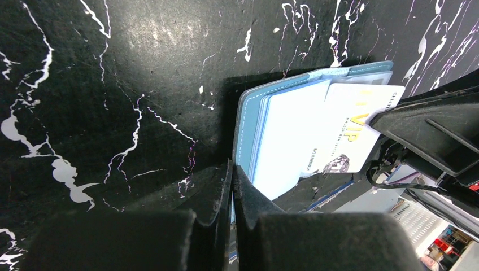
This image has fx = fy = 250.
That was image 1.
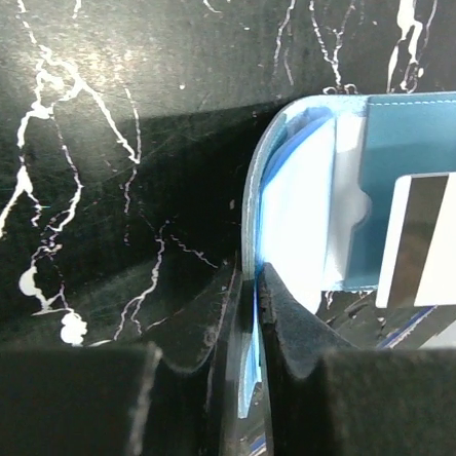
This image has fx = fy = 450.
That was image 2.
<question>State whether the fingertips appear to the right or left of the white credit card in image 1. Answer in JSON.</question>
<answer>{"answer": "left"}</answer>
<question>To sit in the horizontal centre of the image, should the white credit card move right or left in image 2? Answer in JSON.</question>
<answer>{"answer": "left"}</answer>
